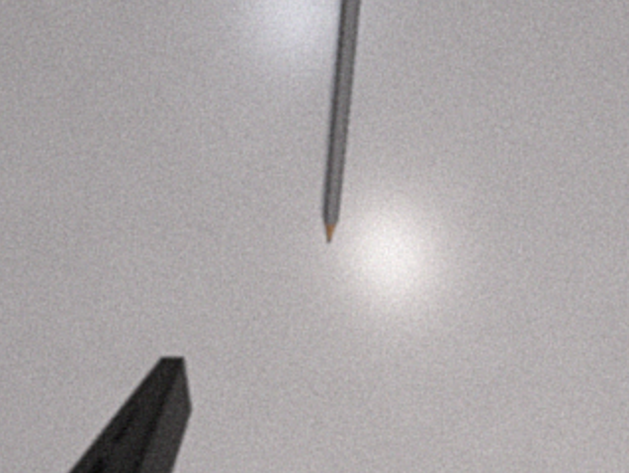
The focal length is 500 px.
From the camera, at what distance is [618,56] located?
24.0 cm

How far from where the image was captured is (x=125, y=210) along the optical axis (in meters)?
0.260

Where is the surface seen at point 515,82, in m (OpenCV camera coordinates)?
(0.095, -0.072, 0.242)

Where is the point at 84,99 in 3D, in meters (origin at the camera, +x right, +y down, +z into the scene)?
(-0.106, -0.062, 0.235)

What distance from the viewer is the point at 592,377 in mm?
331

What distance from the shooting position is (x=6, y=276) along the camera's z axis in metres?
0.273

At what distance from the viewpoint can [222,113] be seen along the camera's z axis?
241 mm

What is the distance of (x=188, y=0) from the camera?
0.220 m

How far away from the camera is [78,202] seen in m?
0.257

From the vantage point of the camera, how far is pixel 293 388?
32.1 centimetres

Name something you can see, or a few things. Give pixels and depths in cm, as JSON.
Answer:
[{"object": "pencil", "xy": [343, 88], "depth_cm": 23.1}]
